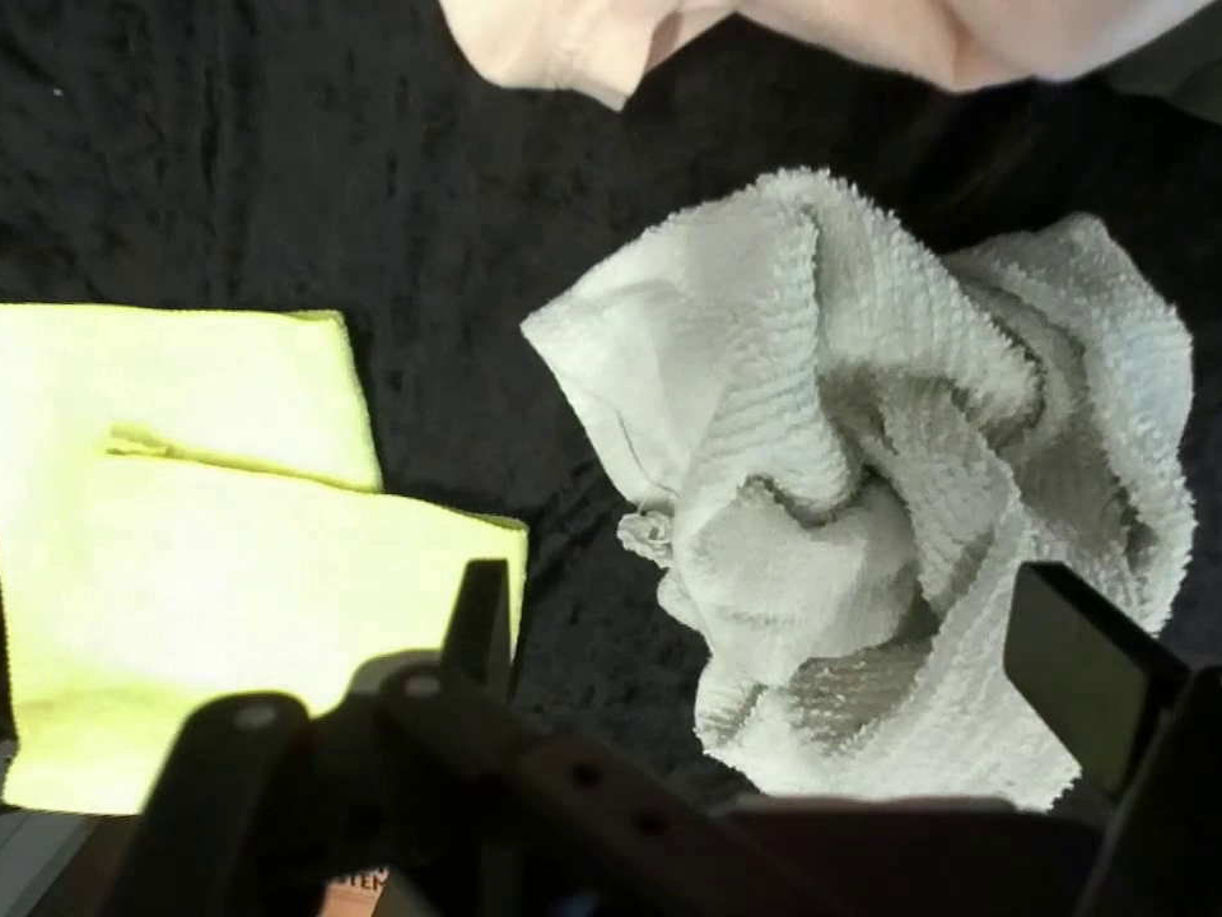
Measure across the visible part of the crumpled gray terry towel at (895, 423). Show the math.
Real size ≈ 15.8 cm
Opposite edges: (786, 170), (1057, 799)
Apparent size = √((1057 - 786)² + (799 - 170)²) = 685 px
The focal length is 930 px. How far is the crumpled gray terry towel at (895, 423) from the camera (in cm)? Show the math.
Depth = focal length · real size / apparent size = 930 · 15.8 / 685 = 21.5 cm
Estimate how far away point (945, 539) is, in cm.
21.8
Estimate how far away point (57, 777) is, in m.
0.344
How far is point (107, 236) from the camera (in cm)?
30.7
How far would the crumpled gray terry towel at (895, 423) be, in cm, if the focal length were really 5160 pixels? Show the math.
Depth = focal length · real size / apparent size = 5160 · 15.8 / 685 = 119.0 cm
